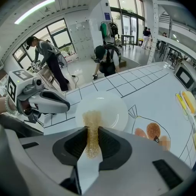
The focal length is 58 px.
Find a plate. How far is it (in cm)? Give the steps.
Position in the image: (103, 108)
Opposite edges: (76, 107), (128, 112)
Size in pixels = sqrt((128 - 76)^2 + (112 - 107)^2) = 52 px
Actual size: about 15.4 cm
Depth = focal length * actual size / size in pixels = 58 * 15.4 / 52 = 17.2 cm
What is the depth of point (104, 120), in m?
0.152
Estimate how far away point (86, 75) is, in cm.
178.0
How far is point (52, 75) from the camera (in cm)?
131.3
